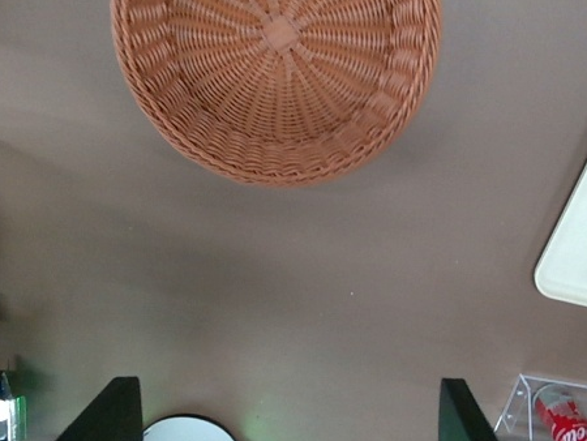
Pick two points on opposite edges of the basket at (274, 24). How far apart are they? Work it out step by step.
Physical size: about 28.9 cm
Opposite edges: (115, 45), (437, 45)
Size in pixels = 437 - 115 = 322 px
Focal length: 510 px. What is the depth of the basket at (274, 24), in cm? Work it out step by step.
Distance = focal length * physical size / size in pixels = 510 * 28.9 / 322 = 45.8 cm
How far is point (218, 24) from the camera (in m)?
0.484
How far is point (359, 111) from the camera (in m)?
0.521
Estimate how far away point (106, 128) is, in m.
0.541
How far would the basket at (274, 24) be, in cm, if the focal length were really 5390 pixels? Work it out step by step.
Distance = focal length * physical size / size in pixels = 5390 * 28.9 / 322 = 483.8 cm
